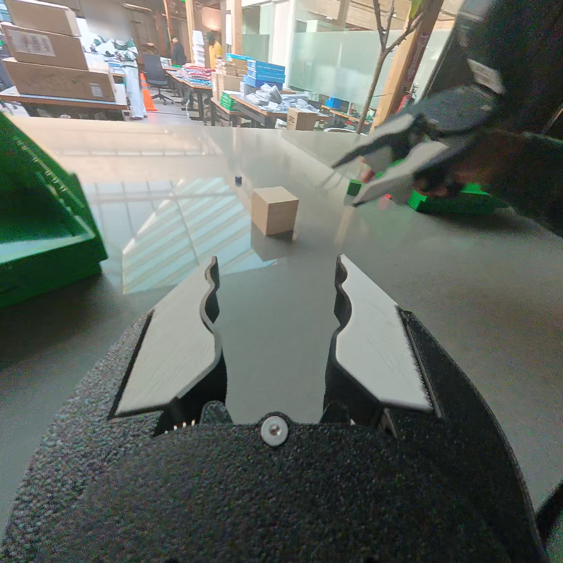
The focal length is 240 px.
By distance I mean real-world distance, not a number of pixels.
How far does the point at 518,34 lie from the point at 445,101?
7.0cm

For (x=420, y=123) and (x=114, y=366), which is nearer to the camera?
(x=114, y=366)

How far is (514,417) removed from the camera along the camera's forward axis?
0.638 ft

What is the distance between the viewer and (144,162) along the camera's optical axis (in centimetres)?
50.7

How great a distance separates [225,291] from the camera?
25.8cm

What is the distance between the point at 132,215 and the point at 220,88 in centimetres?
436.0

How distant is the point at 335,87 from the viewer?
4.688m

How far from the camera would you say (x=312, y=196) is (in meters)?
0.484

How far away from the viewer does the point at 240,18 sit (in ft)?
15.880

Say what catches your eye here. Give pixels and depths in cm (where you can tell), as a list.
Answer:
- small green block (353, 186)
- tan wooden cube (275, 210): 33.2 cm
- grey table (456, 304): 28.9 cm
- green bin (36, 243)

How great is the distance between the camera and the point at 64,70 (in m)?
1.693

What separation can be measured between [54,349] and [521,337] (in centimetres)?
45.4

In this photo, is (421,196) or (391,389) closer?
(391,389)

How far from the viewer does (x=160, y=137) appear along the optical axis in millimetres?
659

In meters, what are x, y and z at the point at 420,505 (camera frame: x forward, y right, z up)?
(0.042, 0.025, -0.040)

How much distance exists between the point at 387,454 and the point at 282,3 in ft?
24.192

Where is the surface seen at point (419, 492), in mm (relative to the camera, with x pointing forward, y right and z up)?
(43, 25, -39)
